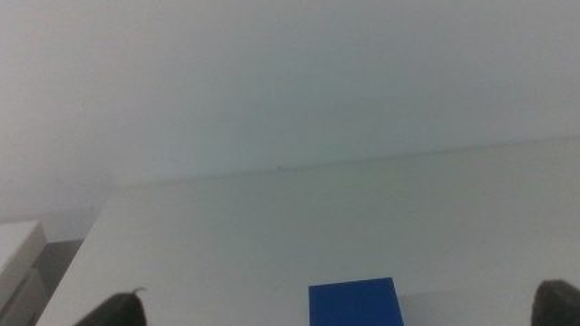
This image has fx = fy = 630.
Q: Would you say the point at (512, 204) sits under 30 inches away from the camera? (Y/N)
A: Y
Q: By how much does the camera's distance to the point at (514, 131) exceed its distance to the point at (454, 276) in inches? Leave out the unit.
A: 7.5
Q: Estimate the distance that separates the point at (521, 163) and the point at (29, 53). (Unit: inches) Leave out the unit.
A: 18.8
Q: Is it more than 60 inches from the camera to the point at (29, 53)? (Y/N)
A: N
Q: Q: distance between the point at (454, 276) and the point at (390, 58) in inches? Leave out the unit.
A: 9.6
Q: 30 inches — is the point at (521, 163) closer than that to the camera? (Y/N)
A: Y
Q: Find out if the point at (390, 58) is farther than 15 inches from the camera
(Y/N)
A: Y
Q: What's the range from the camera to the point at (479, 108) in inches? Leave out the unit.
A: 24.5
